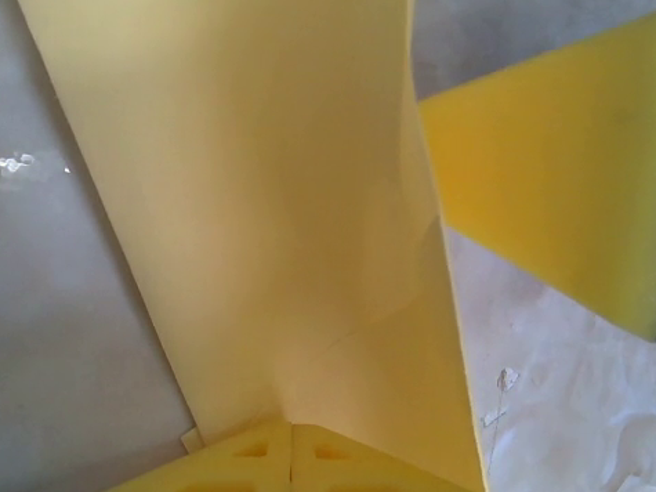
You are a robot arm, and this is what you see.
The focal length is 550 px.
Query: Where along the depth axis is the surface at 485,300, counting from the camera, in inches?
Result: 5.3 in
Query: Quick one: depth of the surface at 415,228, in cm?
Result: 11.3 cm
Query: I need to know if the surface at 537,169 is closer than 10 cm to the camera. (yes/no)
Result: yes
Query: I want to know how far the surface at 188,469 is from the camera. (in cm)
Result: 7.2 cm
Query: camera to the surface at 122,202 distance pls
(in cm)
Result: 7.1 cm
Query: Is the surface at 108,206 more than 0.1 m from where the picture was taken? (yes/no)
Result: no
